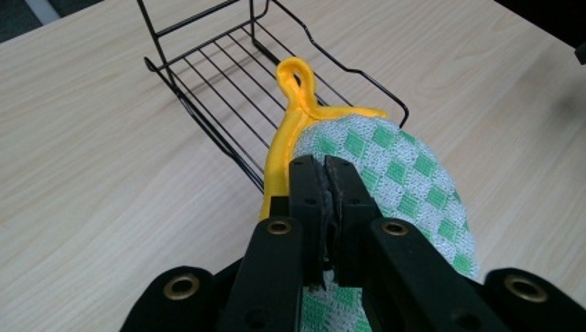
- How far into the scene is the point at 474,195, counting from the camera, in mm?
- Seen from the camera, the point at 474,195 lies at a depth of 284 millimeters.
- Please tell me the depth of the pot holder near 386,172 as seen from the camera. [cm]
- The pot holder near 386,172 is at a depth of 13.8 centimeters.
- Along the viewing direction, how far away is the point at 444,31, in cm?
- From the lens, the point at 444,31 is about 38.6 centimeters away.
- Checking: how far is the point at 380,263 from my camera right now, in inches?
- The depth of the point at 380,263 is 2.6 inches.
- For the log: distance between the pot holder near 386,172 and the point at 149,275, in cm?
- The pot holder near 386,172 and the point at 149,275 are 19.9 centimeters apart.
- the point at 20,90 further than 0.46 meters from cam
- nope
